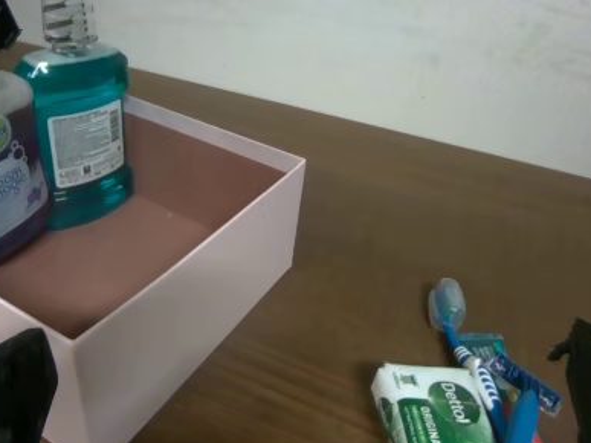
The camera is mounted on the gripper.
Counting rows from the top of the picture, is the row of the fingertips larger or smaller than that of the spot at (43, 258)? larger
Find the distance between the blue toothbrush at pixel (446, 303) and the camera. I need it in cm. 33cm
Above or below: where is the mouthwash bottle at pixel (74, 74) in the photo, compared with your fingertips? above
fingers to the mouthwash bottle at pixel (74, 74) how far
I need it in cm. 29cm
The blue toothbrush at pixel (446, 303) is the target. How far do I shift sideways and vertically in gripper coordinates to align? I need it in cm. 10cm to the right / 14cm down
